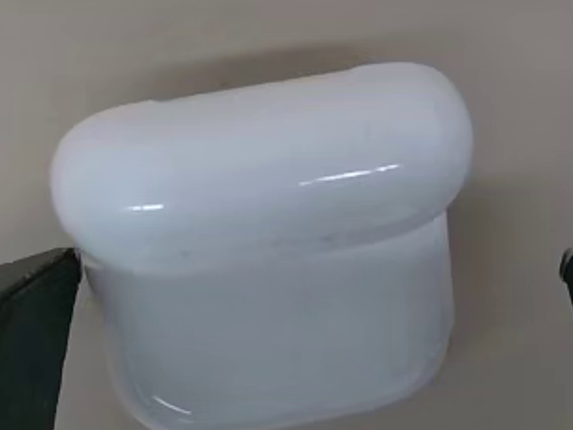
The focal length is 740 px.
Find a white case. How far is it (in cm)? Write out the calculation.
Pixel: (267, 245)
Edges: (90, 285), (448, 227)
Span in pixels = sqrt((448 - 90)^2 + (285 - 227)^2) = 363 px
True span ≈ 4.5 cm
Depth = focal length * true span / span in pixels = 740 * 4.5 / 363 = 9.2 cm
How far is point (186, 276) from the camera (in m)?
0.088
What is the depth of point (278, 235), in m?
0.084
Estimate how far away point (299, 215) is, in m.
0.084
